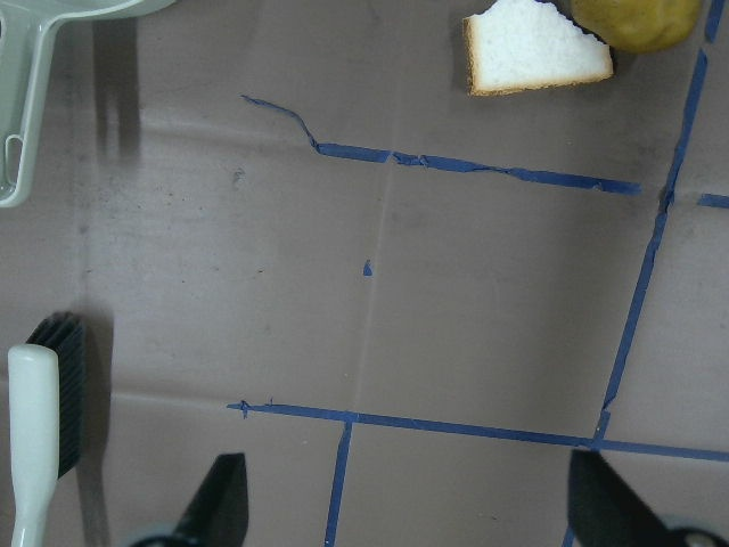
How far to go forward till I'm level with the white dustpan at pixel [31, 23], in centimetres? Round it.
22
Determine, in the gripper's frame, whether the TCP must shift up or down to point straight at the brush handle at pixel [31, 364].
down
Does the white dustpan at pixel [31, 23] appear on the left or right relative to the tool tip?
left
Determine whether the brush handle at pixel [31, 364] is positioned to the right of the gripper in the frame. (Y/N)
N.
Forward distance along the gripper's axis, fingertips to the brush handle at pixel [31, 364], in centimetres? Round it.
25
